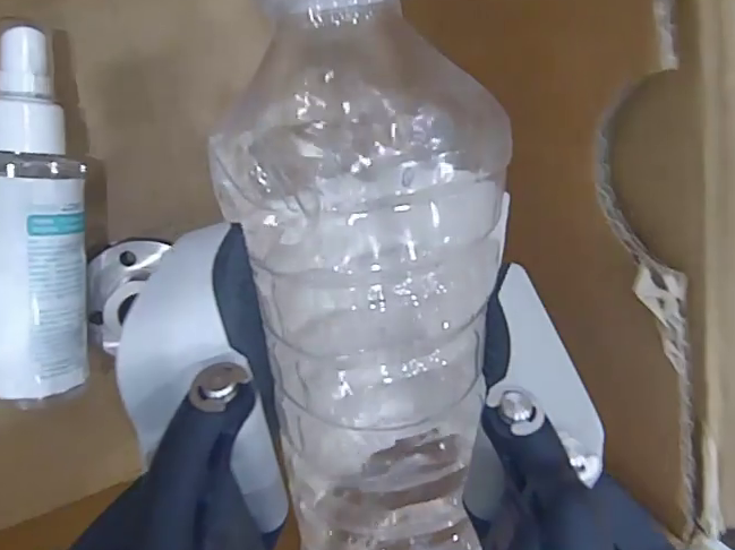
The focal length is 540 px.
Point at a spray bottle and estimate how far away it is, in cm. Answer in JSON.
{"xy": [26, 241], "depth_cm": 18.8}
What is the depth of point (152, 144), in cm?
23.0
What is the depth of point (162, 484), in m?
0.08
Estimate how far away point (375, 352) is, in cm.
10.9
